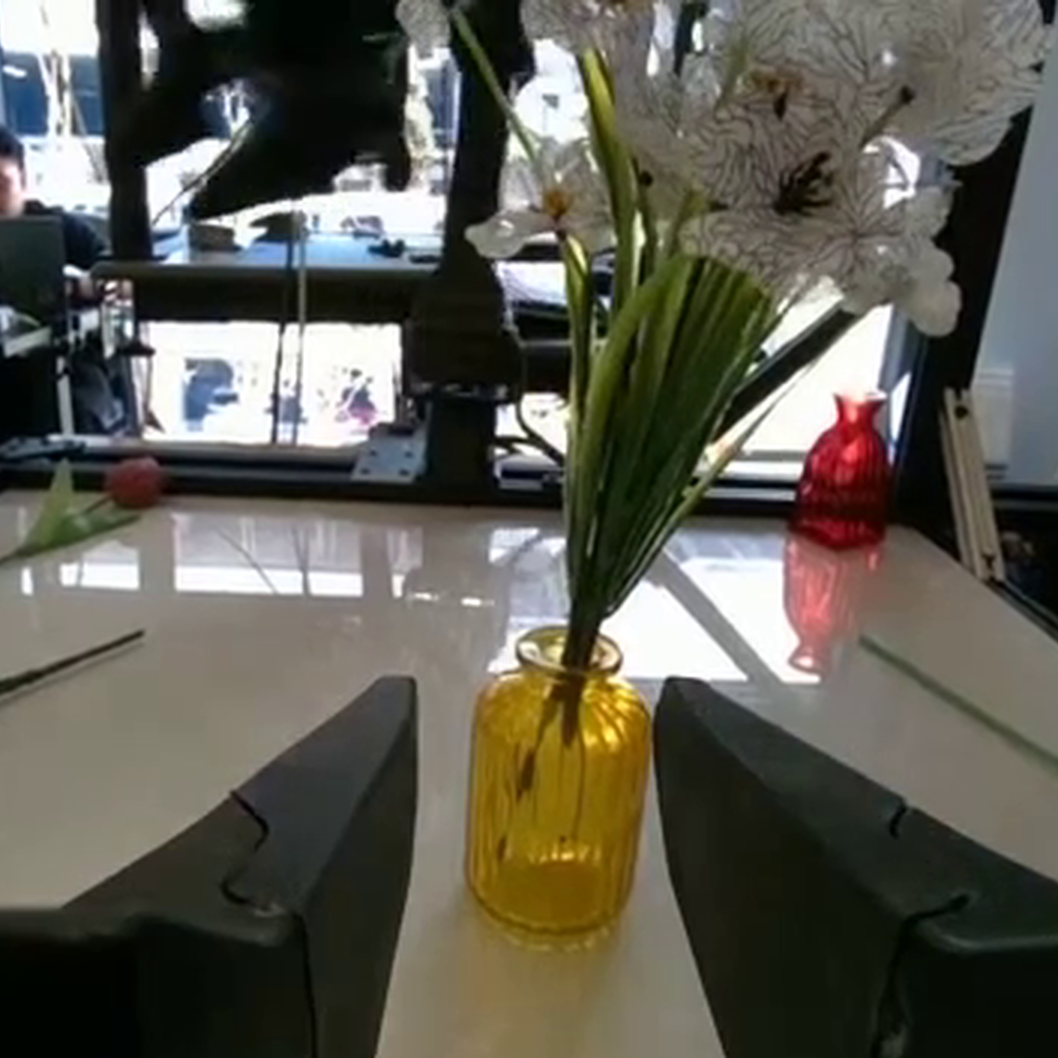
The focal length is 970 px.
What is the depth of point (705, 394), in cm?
26.4
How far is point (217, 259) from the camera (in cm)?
118.6
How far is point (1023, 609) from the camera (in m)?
0.645
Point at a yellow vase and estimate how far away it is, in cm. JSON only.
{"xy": [561, 720], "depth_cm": 32.3}
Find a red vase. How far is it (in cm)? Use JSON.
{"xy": [843, 496], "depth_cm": 75.6}
